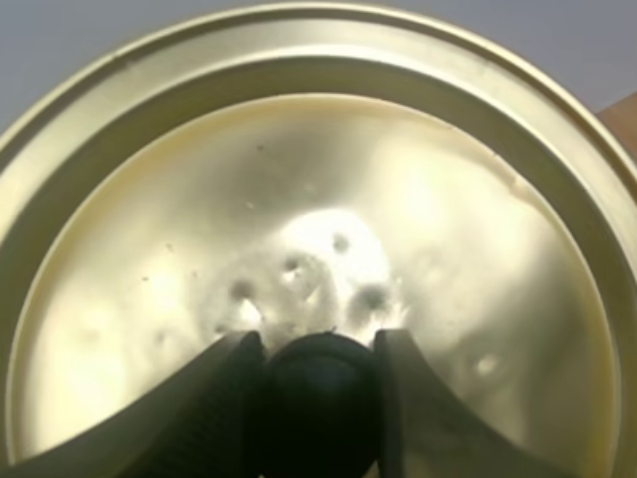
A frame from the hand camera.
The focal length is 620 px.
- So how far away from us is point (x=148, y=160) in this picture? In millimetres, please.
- Around 161 millimetres.
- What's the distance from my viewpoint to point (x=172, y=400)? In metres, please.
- Around 0.095 metres.
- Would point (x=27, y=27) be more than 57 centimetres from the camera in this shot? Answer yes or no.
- No.
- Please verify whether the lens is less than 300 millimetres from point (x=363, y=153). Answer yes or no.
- Yes.
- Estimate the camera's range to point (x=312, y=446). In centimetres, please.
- Around 11.4 centimetres.
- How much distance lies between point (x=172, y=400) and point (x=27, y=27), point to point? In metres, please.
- Around 0.226 metres.
